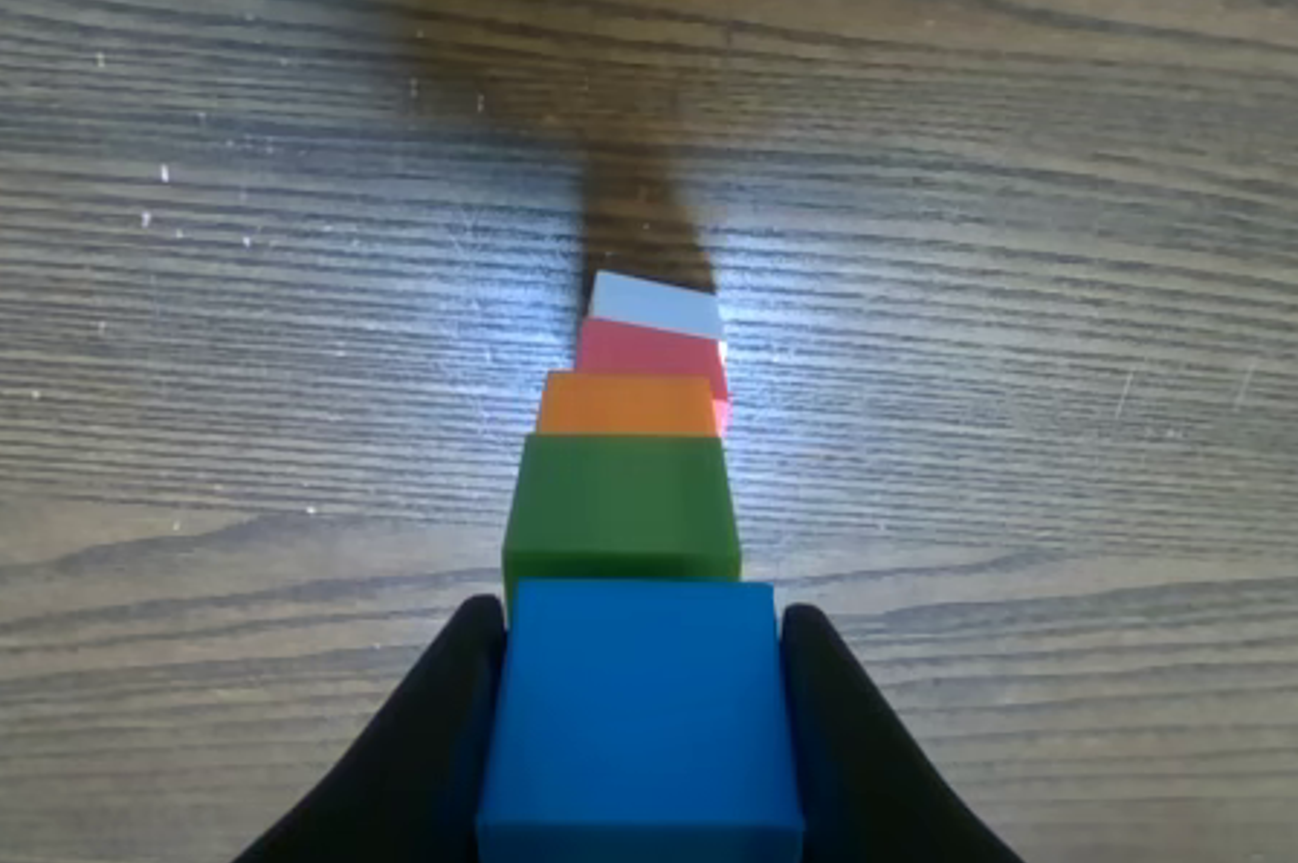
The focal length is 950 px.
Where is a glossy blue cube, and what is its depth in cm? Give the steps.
Pixel: (638, 760)
Edges: (496, 728), (786, 728)
Span in pixels = 786 - 496 = 290 px
Physical span: about 2.4 cm
Depth = focal length * physical span / span in pixels = 950 * 2.4 / 290 = 7.9 cm
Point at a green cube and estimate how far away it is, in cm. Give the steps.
Pixel: (624, 496)
Edges: (512, 519), (728, 497)
Span in pixels = sqrt((728 - 512)^2 + (519 - 497)^2) = 217 px
Physical span: about 2.5 cm
Depth = focal length * physical span / span in pixels = 950 * 2.5 / 217 = 10.9 cm
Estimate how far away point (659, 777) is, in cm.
7.5
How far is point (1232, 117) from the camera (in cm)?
18.5
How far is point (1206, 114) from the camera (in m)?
0.185
